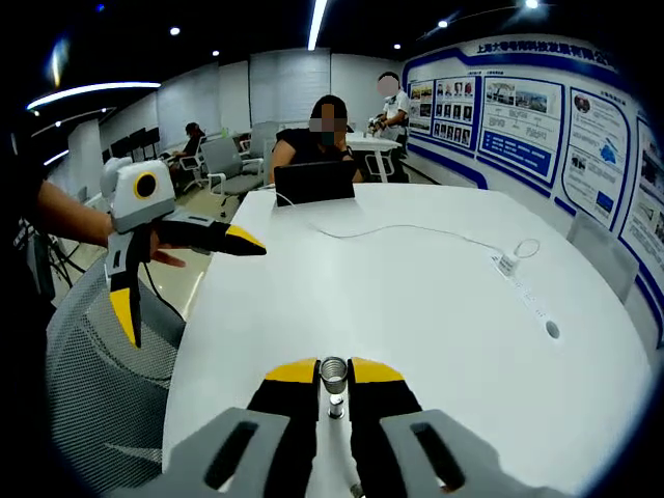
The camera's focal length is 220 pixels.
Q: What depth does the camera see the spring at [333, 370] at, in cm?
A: Approximately 11.5 centimeters.
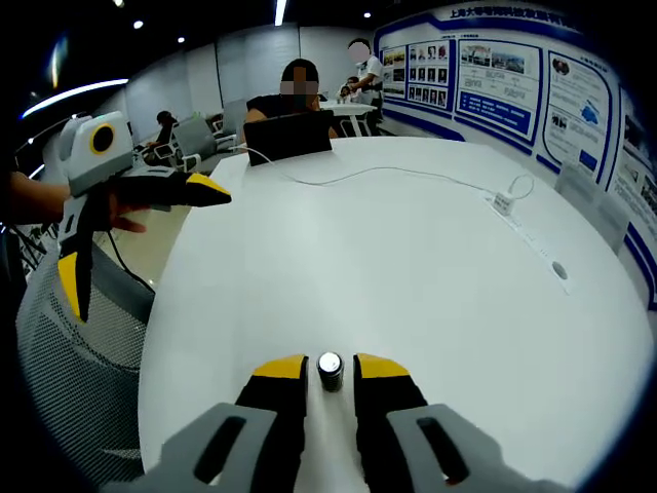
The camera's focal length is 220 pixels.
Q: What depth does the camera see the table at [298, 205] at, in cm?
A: Approximately 33.7 centimeters.
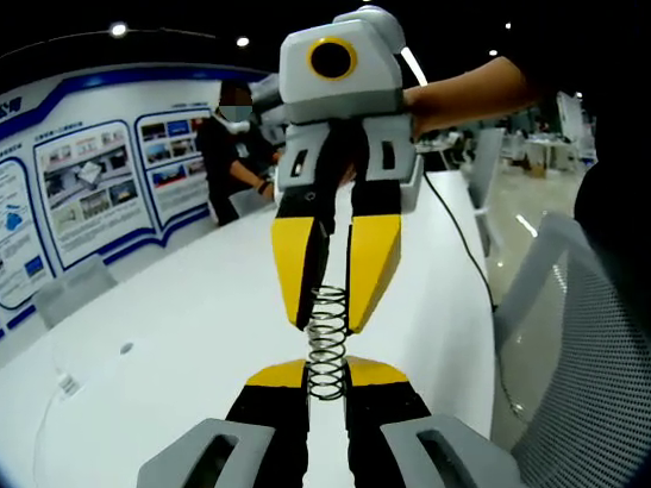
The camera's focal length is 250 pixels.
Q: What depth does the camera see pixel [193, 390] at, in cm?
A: Approximately 26.9 centimeters.
